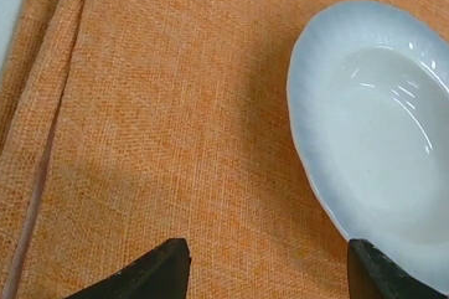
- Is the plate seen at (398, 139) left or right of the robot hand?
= right
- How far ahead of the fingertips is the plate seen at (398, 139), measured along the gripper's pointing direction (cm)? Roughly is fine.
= 15
